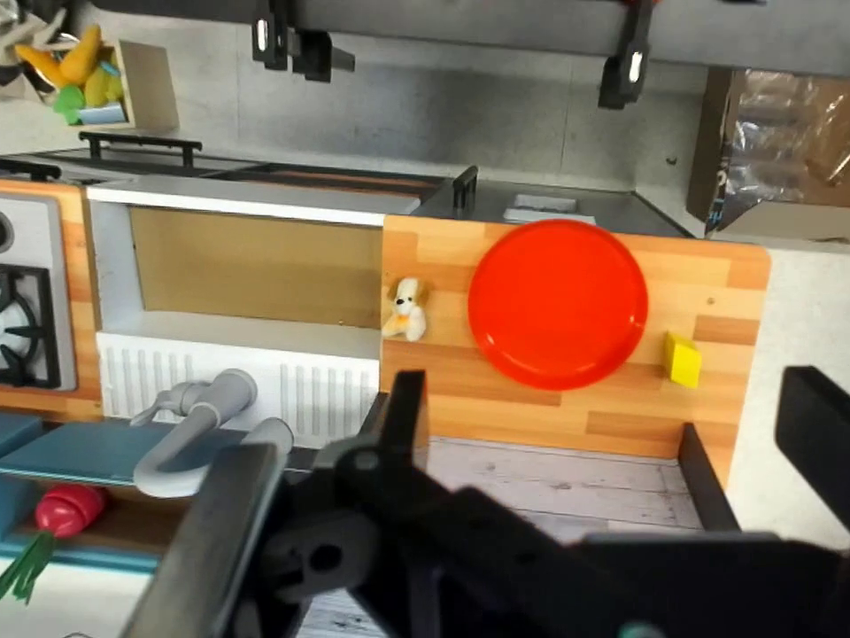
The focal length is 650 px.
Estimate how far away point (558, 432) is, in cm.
73.1
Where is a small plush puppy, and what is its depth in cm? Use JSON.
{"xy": [406, 310], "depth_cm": 63.7}
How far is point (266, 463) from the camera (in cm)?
11.0
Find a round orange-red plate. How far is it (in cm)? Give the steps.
Position in the image: (558, 306)
Edges: (467, 305), (648, 305)
Span in the image = 648 - 467 = 181 px
Physical span: about 18.4 cm
Distance from the camera = focal length * physical span / span in the image = 650 * 18.4 / 181 = 66.1 cm
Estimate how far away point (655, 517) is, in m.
0.62
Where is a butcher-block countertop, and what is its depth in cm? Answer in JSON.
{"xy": [479, 408], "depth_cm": 73.0}
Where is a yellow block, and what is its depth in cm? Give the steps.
Position in the image: (683, 360)
Edges: (680, 385), (683, 337)
Span in the image = sqrt((683 - 680)^2 + (385 - 337)^2) = 48 px
Physical span: about 4.7 cm
Distance from the camera = focal length * physical span / span in the image = 650 * 4.7 / 48 = 63.6 cm
